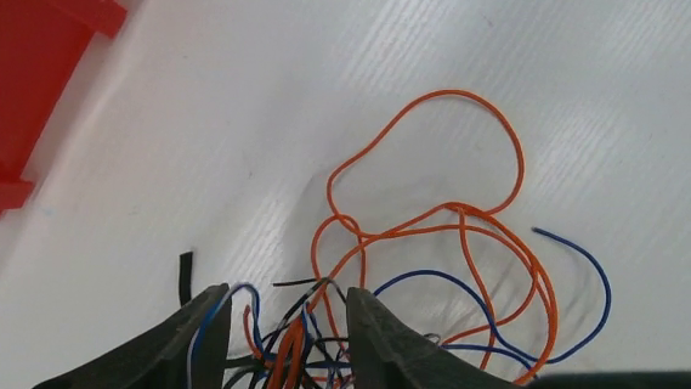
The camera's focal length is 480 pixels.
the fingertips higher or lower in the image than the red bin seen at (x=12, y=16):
Lower.
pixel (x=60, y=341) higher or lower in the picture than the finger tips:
Lower.
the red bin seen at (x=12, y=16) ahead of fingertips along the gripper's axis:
8.0cm.
